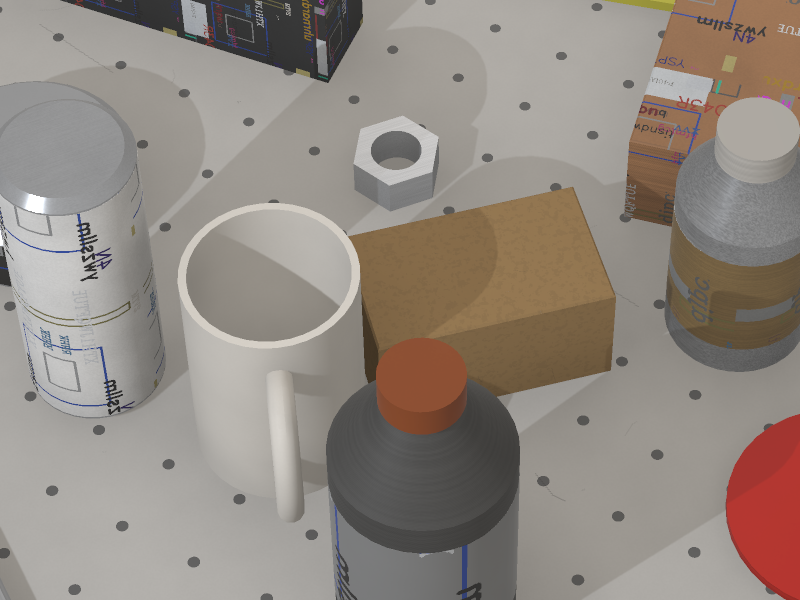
1. Is it more than 86 in from the camera to pixel (736, 311)?
No
2. What's the range from the camera to the can located at (80, 257), in inches? Tell me briefly.
The distance from the camera to the can located at (80, 257) is 40.8 in.
3. Depth estimate for pixel (495, 593), please. Measure in inches. Tell me briefly.
Pixel (495, 593) appears at a camera distance of 40.4 in.
